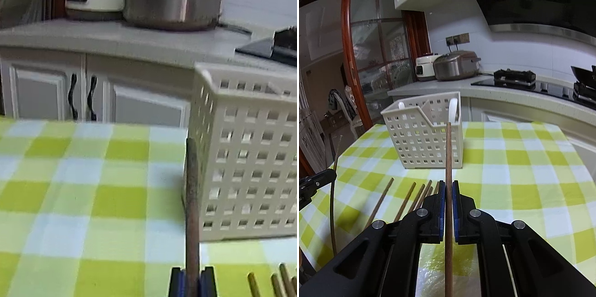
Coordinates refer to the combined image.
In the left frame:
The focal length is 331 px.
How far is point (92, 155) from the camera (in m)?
0.422
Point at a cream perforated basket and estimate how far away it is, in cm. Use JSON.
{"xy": [264, 172], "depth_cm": 27.5}
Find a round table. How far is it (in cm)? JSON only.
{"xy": [8, 231], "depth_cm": 28.6}
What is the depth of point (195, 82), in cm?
28.1
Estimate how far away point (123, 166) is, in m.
0.408
